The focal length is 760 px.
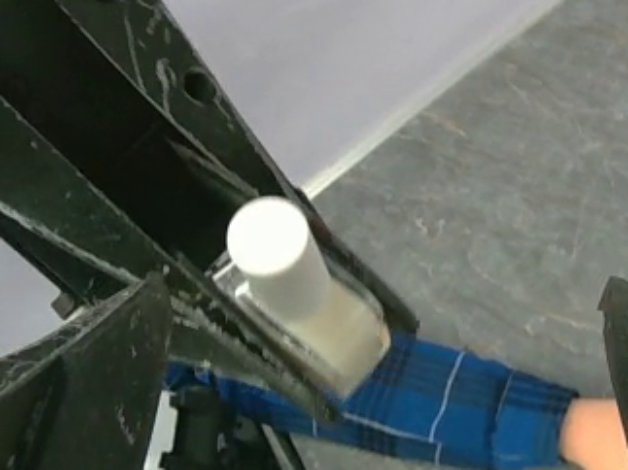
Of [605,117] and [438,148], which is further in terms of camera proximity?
[438,148]

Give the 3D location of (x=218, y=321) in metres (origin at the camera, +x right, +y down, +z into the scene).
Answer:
(-0.022, 0.020, 0.186)

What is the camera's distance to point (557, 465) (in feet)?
1.904

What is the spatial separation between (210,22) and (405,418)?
1.431 ft

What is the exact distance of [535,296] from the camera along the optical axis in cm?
69.3

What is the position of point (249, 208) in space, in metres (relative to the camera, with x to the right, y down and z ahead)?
(-0.012, -0.005, 0.148)

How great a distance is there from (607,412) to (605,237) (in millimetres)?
182

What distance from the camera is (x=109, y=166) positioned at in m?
0.215

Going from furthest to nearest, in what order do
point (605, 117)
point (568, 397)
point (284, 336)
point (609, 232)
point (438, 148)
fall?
point (438, 148), point (605, 117), point (609, 232), point (568, 397), point (284, 336)

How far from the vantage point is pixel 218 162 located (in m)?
0.194

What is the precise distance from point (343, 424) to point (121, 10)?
546 mm

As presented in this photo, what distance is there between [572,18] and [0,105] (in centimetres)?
78.8

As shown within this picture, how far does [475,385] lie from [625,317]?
0.517 m

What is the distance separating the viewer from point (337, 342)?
0.173 meters

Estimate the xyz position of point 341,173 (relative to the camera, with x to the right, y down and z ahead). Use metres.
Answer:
(0.034, -0.072, 0.892)

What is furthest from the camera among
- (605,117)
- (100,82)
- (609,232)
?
(605,117)

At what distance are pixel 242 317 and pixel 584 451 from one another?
1.533 ft

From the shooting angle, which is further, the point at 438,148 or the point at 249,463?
the point at 438,148

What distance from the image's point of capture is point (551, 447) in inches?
22.38

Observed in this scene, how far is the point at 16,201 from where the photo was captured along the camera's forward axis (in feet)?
0.603

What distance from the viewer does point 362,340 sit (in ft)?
0.578

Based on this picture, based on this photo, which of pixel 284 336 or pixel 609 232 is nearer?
pixel 284 336

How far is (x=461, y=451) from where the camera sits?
0.619m
